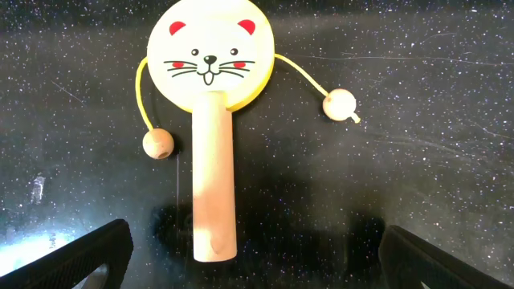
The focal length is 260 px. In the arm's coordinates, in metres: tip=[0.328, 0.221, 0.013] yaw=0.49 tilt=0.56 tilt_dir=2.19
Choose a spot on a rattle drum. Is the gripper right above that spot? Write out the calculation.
Rattle drum: at (214, 160)
Going straight down, the gripper lands at: (256, 226)
Offset right in the image ~ -0.013 m
Offset up in the image ~ 0.025 m
Image right, in the arm's axes = (cos(yaw), sin(yaw)) = (cos(0.49), sin(0.49)) = (0.882, 0.471)
Image up, in the arm's axes = (-sin(yaw), cos(yaw)) = (-0.471, 0.882)
Move = offset right * image right + offset up * image up = -0.013 * (0.882, 0.471) + 0.025 * (-0.471, 0.882) = (-0.023, 0.016) m
Target = tip + move = (0.328, 0.221) + (-0.023, 0.016) = (0.305, 0.237) m
Length of the move = sqrt((-0.023)**2 + 0.016**2) = 0.028 m
Lined up (within 0.02 m)? 0.028 >= 0.02, so no
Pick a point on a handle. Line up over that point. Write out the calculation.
Handle: at (214, 209)
Going straight down, the gripper lands at: (256, 226)
Offset right in the image ~ -0.012 m
Offset up in the image ~ 0.009 m
Image right, in the arm's axes = (cos(yaw), sin(yaw)) = (cos(0.49), sin(0.49)) = (0.882, 0.471)
Image up, in the arm's axes = (-sin(yaw), cos(yaw)) = (-0.471, 0.882)
Move = offset right * image right + offset up * image up = -0.012 * (0.882, 0.471) + 0.009 * (-0.471, 0.882) = (-0.015, 0.002) m
Target = tip + move = (0.328, 0.221) + (-0.015, 0.002) = (0.313, 0.223) m
Length of the move = sqrt((-0.015)**2 + 0.002**2) = 0.015 m
Lined up to begin with (within 0.02 m)? 0.015 < 0.02, so yes
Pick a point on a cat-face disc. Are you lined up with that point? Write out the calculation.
Cat-face disc: at (210, 55)
Going straight down, the gripper lands at: (256, 226)
Offset right in the image ~ -0.015 m
Offset up in the image ~ 0.059 m
Image right, in the arm's axes = (cos(yaw), sin(yaw)) = (cos(0.49), sin(0.49)) = (0.882, 0.471)
Image up, in the arm's axes = (-sin(yaw), cos(yaw)) = (-0.471, 0.882)
Move = offset right * image right + offset up * image up = -0.015 * (0.882, 0.471) + 0.059 * (-0.471, 0.882) = (-0.041, 0.045) m
Target = tip + move = (0.328, 0.221) + (-0.041, 0.045) = (0.287, 0.266) m
Length of the move = sqrt((-0.041)**2 + 0.045**2) = 0.061 m
Lined up (within 0.02 m)? 0.061 >= 0.02, so no
